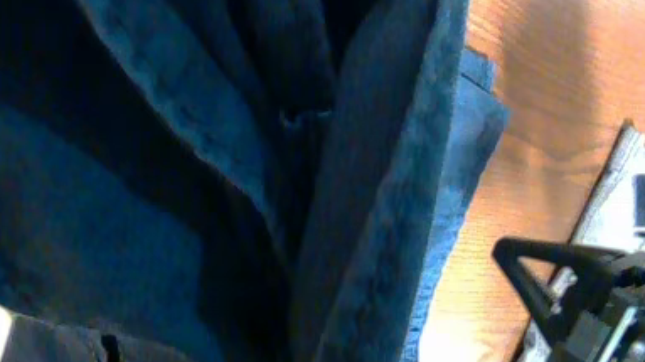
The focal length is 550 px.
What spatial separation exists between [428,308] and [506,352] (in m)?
0.164

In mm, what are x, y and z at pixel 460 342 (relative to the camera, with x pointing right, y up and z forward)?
(123, -145, 487)

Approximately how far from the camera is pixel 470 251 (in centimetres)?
46.1

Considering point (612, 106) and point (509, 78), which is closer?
point (509, 78)

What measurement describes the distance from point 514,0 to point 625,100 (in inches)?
9.83

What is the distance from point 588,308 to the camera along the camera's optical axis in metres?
0.308

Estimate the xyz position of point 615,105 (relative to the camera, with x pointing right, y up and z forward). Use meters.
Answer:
(0.304, 0.079, 0.570)

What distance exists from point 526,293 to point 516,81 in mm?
181

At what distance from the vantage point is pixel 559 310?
326 millimetres

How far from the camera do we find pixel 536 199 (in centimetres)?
51.1

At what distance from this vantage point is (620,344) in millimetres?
300

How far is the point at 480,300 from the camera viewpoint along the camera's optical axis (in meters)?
0.490

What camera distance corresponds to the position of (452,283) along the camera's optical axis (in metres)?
0.456

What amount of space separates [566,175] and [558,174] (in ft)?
0.065

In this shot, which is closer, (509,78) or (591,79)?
(509,78)

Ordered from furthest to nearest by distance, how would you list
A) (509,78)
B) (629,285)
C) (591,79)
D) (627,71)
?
(627,71), (591,79), (509,78), (629,285)

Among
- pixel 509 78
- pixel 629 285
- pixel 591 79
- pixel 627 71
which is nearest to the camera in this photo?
pixel 629 285

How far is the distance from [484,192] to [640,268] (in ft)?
0.515

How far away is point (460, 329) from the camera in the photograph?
481mm

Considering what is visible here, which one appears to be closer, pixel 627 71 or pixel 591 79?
pixel 591 79

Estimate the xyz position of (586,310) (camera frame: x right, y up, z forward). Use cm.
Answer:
(14.9, -7.3, 30.6)

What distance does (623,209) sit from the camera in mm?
633

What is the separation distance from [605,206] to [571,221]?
0.191ft
